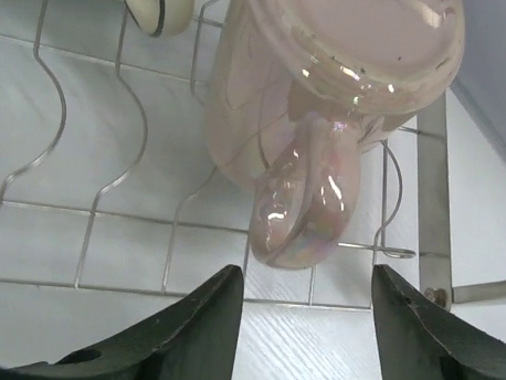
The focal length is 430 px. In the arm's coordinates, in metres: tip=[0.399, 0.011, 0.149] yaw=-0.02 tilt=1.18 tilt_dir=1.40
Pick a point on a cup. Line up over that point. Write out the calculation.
Cup: pixel (343, 40)
Going straight down, the gripper lands at: (238, 302)
Error right in the picture: about -0.001 m
Error up in the picture: about 0.066 m
Picture right, in the arm's axes = (cos(yaw), sin(yaw)) = (cos(-0.02), sin(-0.02)) = (1.000, -0.020)
Picture up, in the arm's axes = (-sin(yaw), cos(yaw)) = (0.020, 1.000)
Move = error right * picture right + error up * picture up = -0.001 * (1.000, -0.020) + 0.066 * (0.020, 1.000) = (0.000, 0.066) m
Goal = tip + move = (0.399, 0.011) + (0.000, 0.066) = (0.399, 0.077) m
Length of the move = sqrt(0.000^2 + 0.066^2) = 0.066 m
Already lined up (within 0.02 m)? 0.066 >= 0.02, so no
